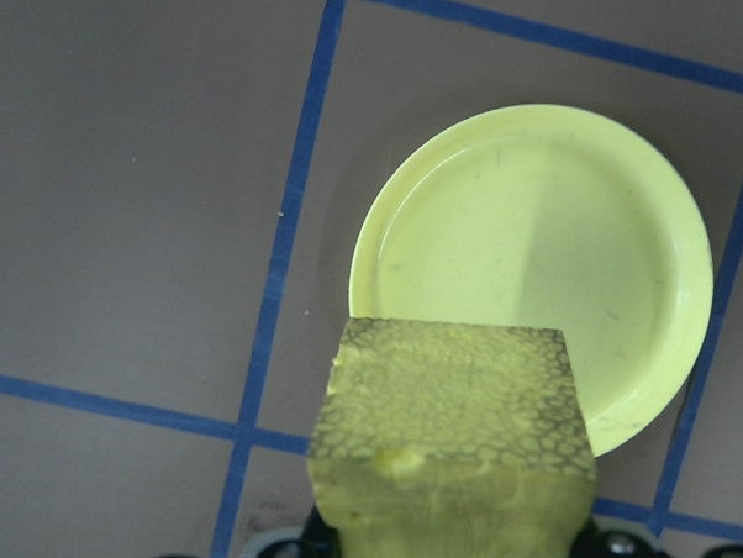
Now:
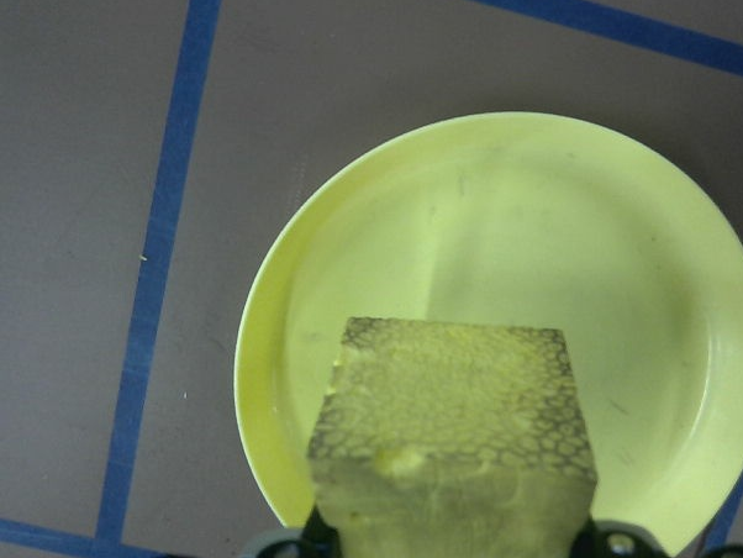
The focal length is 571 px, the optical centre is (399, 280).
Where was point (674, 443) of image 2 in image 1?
[654, 340]
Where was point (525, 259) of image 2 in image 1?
[543, 210]
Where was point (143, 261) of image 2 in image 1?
[281, 216]
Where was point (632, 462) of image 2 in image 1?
[625, 355]
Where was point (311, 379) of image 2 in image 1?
[396, 297]
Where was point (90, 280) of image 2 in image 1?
[242, 231]
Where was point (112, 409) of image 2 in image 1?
[254, 324]
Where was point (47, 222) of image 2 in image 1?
[214, 191]
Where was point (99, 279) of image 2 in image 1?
[248, 230]
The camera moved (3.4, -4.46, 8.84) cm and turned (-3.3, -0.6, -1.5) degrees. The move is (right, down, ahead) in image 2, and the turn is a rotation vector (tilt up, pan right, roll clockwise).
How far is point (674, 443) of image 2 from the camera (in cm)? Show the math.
In image 1: (654, 340)
Lens distortion: small
Without the rotation = (654, 340) rotated by (3.3, 0.6, 1.5) degrees = (659, 314)
Shift in y = 314 - 443 = -129 px
Pixels from centre = 314 - 280 = 34 px
Depth = (focal length * move down - pixels from centre * move ahead) / shift = (571 * (-4.46) - 34 * 8.84) / (-129) = (-2546.66 - 300.56) / (-129) = -2847.22 / (-129) = 22.1 cm
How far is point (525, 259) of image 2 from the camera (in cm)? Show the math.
In image 1: (543, 210)
Lens distortion: small
Without the rotation = (543, 210) rotated by (3.3, 0.6, 1.5) degrees = (553, 180)
Shift in y = 180 - 259 = -79 px
Pixels from centre = 180 - 280 = -100 px
Depth = (focal length * move down - pixels from centre * move ahead) / shift = (571 * (-4.46) - (-100) * 8.84) / (-79) = (-2546.66 - (-884)) / (-79) = -1662.66 / (-79) = 21.0 cm
